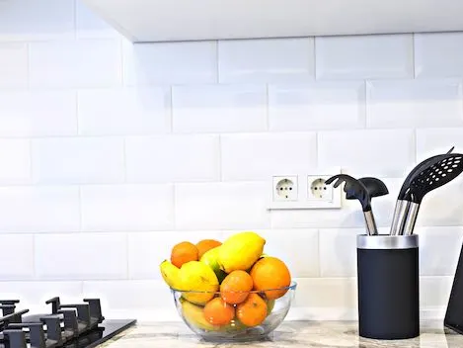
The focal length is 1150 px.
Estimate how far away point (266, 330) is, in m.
2.103
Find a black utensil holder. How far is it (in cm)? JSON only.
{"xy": [388, 287], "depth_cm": 207.7}
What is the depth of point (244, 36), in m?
2.317
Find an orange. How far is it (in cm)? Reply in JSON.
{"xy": [270, 277], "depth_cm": 205.5}
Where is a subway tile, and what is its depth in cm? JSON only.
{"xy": [415, 103], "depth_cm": 232.2}
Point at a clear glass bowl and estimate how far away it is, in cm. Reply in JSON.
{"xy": [235, 325], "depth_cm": 206.0}
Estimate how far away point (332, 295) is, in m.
2.345
